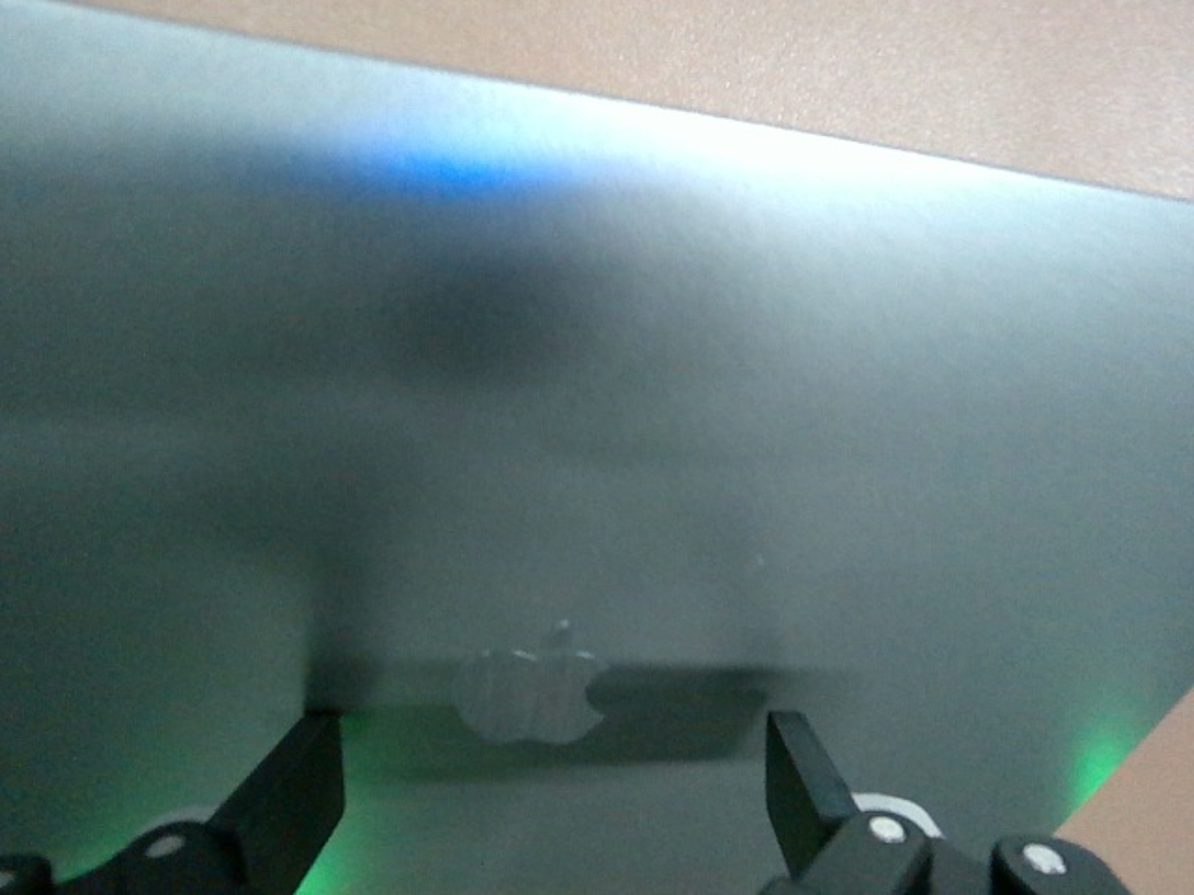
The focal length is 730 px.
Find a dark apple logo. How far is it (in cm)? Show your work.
Location: (532, 688)
Edge pixels: (462, 721), (604, 668)
Size in the image = sqrt((604 - 462)**2 + (721 - 668)**2) = 152 px
Physical size ~ 3.4 cm
Distance from the camera = focal length * physical size / size in the image = 730 * 3.4 / 152 = 16.3 cm
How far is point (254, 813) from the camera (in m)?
0.115
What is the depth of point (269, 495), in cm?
14.2
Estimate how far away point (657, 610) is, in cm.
16.3
